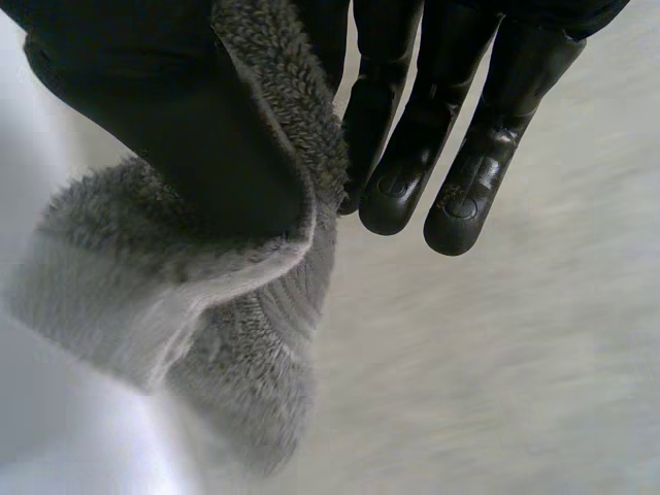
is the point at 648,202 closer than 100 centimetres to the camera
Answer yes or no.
yes
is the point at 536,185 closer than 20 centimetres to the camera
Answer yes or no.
no
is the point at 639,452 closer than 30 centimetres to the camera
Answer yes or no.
no
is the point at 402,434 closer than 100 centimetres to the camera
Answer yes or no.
yes
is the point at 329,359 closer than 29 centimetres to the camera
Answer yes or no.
no
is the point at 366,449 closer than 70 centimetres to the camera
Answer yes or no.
yes
